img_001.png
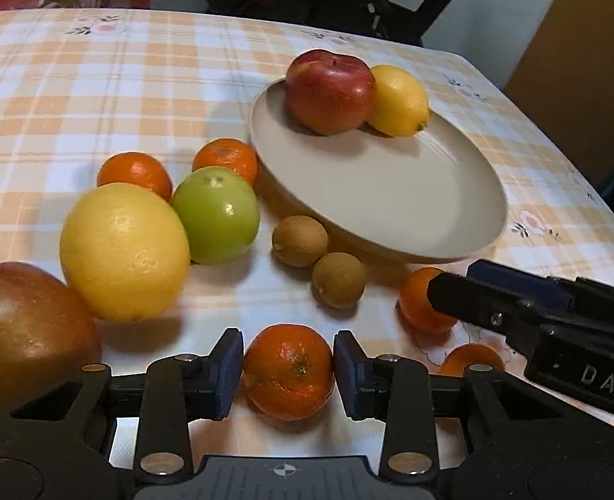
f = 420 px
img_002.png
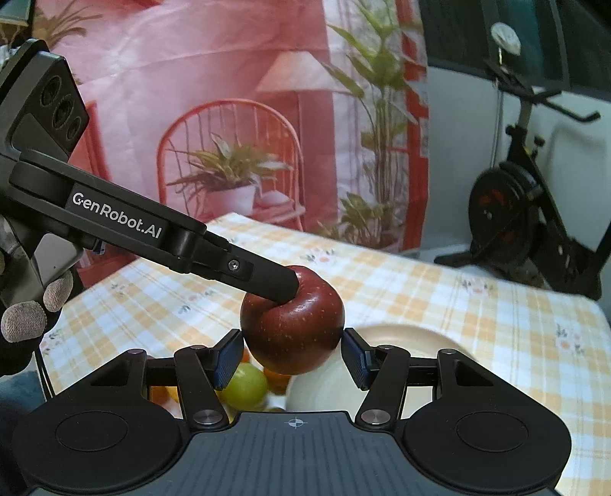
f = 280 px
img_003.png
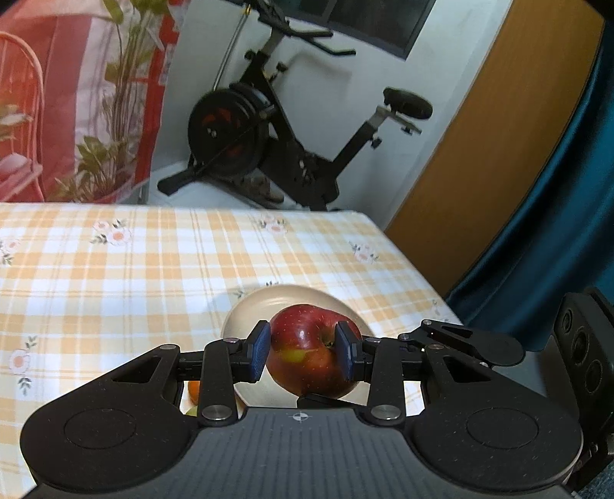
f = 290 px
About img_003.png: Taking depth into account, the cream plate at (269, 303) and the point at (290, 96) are 132.2 cm apart.
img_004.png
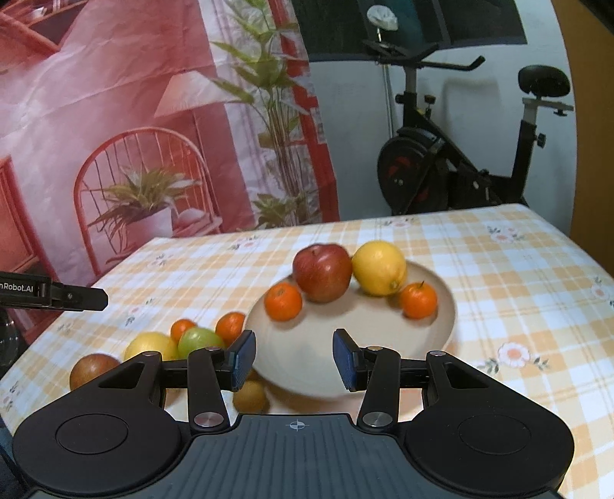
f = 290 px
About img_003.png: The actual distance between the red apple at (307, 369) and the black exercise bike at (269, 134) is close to 126.8 cm.
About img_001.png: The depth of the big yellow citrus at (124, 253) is 14.6 cm.
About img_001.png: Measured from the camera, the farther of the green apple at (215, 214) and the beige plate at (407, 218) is the beige plate.
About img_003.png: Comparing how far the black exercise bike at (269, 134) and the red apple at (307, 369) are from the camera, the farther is the black exercise bike.
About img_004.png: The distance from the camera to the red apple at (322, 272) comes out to 27.0 cm.
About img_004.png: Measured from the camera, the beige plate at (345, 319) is 27.3 cm away.
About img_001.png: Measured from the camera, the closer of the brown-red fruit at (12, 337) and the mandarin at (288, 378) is the brown-red fruit.
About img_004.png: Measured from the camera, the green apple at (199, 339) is 23.6 cm away.
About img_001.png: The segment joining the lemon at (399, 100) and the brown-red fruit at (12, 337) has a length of 28.7 cm.
